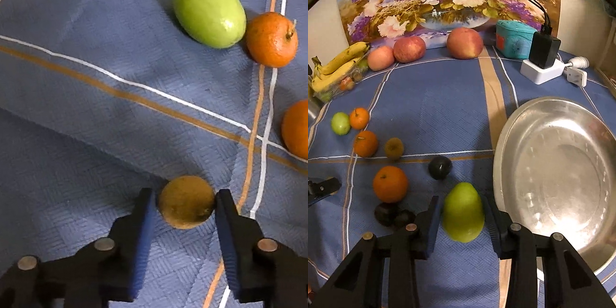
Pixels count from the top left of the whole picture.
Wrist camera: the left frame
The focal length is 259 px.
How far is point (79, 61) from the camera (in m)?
0.134
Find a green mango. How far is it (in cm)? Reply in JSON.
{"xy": [208, 9], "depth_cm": 13.3}
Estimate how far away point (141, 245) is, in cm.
8.3
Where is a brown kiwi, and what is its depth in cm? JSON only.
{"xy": [186, 202], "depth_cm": 11.3}
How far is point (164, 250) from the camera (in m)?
0.122
